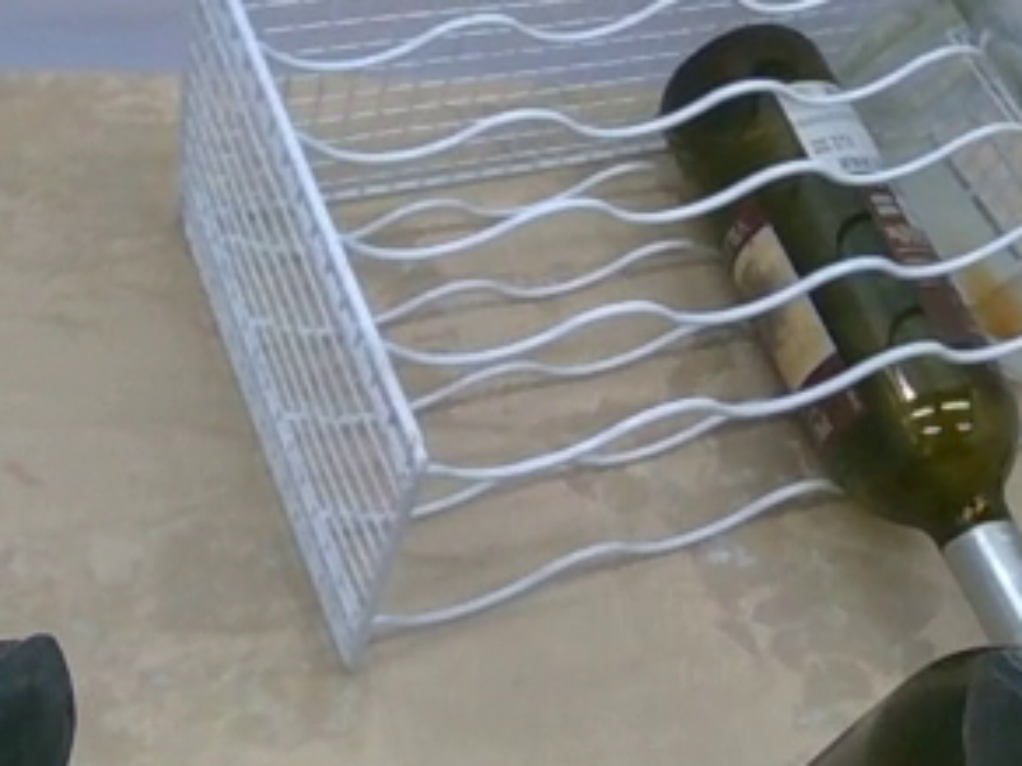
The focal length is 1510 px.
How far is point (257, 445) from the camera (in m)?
0.547
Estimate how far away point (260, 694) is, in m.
0.499
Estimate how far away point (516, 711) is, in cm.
52.0
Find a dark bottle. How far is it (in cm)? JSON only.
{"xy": [915, 435], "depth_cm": 54.9}
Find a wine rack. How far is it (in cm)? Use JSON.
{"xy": [512, 400], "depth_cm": 58.4}
